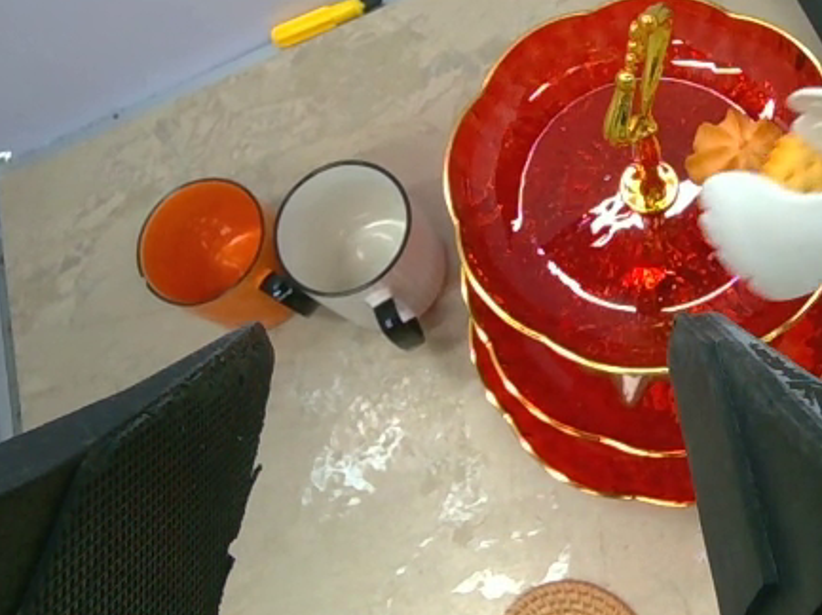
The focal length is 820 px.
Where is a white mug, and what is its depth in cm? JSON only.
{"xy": [361, 249], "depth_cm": 56.0}
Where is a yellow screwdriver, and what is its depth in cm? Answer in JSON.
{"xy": [344, 12], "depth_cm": 68.3}
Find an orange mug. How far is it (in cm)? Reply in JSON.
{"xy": [209, 260], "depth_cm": 57.1}
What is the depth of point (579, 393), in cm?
37.3
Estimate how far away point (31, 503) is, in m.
0.072
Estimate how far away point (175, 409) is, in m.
0.103
